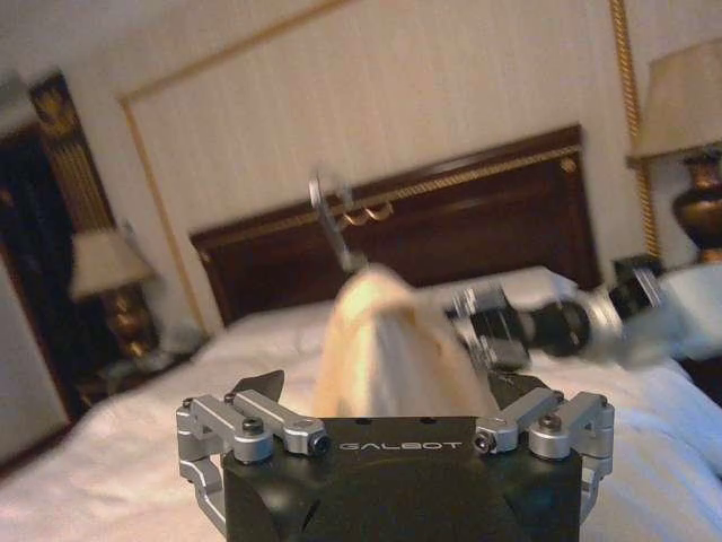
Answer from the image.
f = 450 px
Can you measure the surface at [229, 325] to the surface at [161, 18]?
5.3 feet
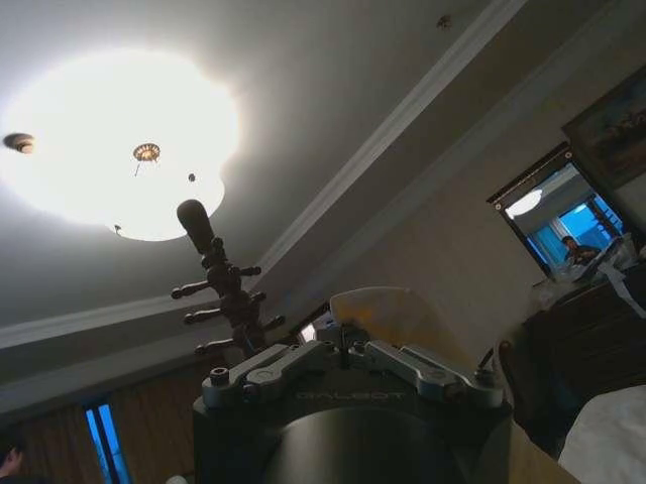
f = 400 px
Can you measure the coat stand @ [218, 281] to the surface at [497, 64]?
8.8 feet
